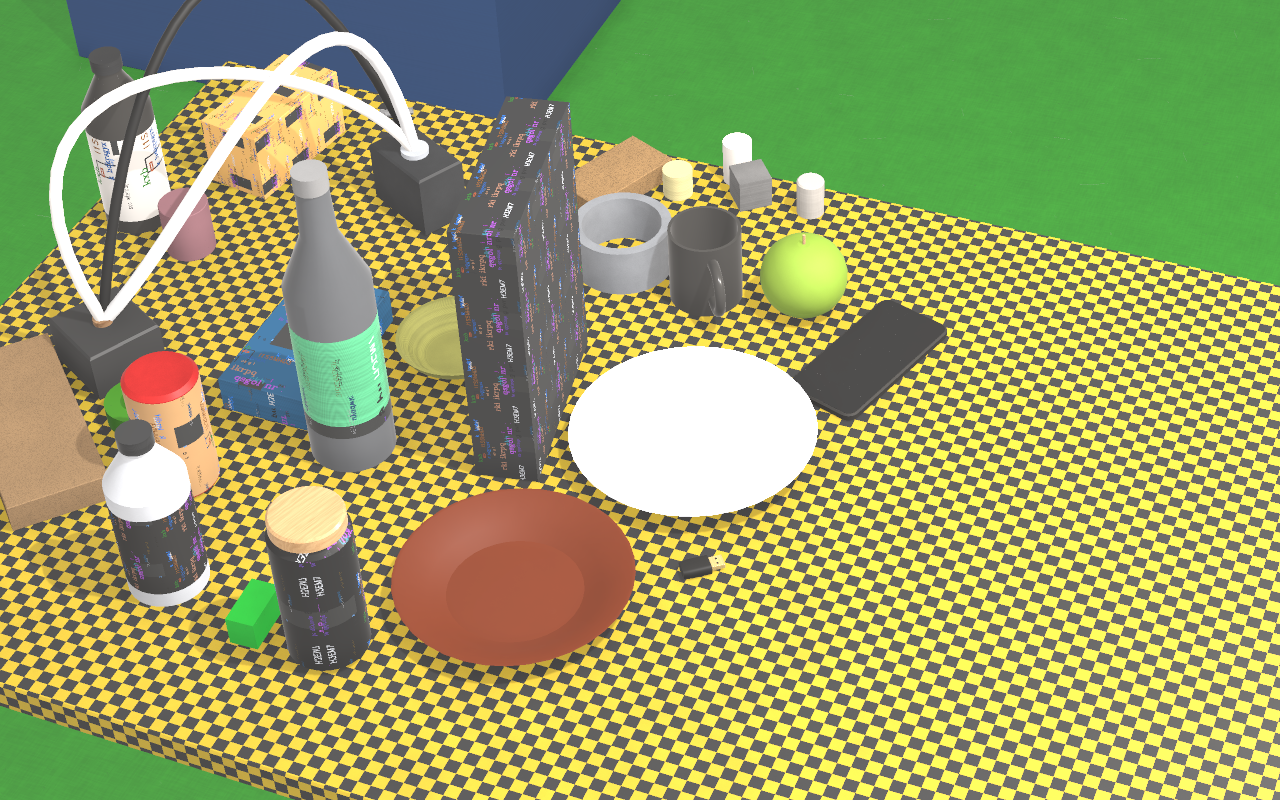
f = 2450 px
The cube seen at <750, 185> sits 238 centimetres from the camera.
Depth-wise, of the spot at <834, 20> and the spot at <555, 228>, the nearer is the spot at <555, 228>.
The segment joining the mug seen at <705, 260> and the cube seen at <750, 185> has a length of 17 centimetres.
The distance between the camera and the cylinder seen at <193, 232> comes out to 235 centimetres.
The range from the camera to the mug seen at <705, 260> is 223 centimetres.
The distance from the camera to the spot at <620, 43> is 404 centimetres.
